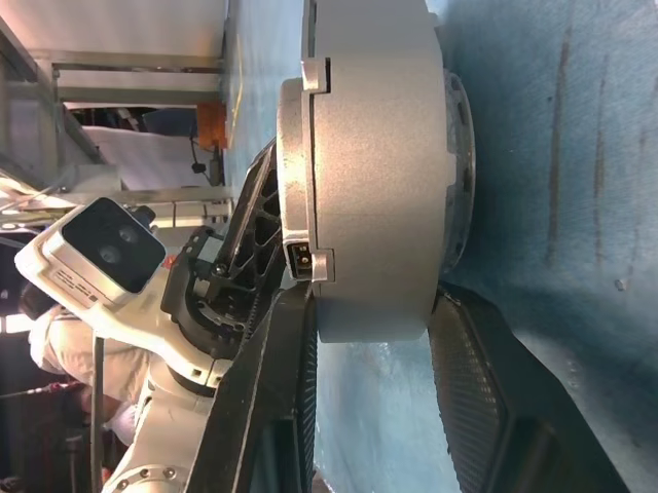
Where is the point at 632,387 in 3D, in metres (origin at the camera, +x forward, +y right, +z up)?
(0.072, 0.055, -0.025)

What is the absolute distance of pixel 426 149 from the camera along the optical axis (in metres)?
0.073

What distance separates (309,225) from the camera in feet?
0.255

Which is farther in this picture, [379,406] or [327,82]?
[379,406]

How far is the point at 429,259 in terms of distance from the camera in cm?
7.8

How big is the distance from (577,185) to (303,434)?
2.70 inches

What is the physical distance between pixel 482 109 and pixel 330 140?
1.94 inches

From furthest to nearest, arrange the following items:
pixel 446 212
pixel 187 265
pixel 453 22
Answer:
pixel 187 265
pixel 453 22
pixel 446 212

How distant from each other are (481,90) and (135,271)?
150mm

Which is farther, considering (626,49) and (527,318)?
(527,318)

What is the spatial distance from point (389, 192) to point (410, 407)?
0.111m

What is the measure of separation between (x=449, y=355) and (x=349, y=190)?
0.037 metres

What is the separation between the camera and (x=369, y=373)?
0.193 m

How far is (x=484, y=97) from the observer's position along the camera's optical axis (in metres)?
0.101

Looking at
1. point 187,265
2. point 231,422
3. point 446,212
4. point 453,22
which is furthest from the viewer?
point 187,265

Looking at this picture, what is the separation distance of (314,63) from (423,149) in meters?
0.026

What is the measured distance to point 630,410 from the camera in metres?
0.073

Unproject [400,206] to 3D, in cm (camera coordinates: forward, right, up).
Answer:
(7.5, 1.4, 0.8)

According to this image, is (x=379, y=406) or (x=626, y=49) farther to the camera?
(x=379, y=406)

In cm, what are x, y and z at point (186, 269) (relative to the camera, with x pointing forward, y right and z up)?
(17.2, -5.8, -0.9)

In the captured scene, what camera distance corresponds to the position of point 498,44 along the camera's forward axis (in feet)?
0.313

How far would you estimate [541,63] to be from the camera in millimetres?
84

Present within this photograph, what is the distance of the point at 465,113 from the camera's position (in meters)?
0.095
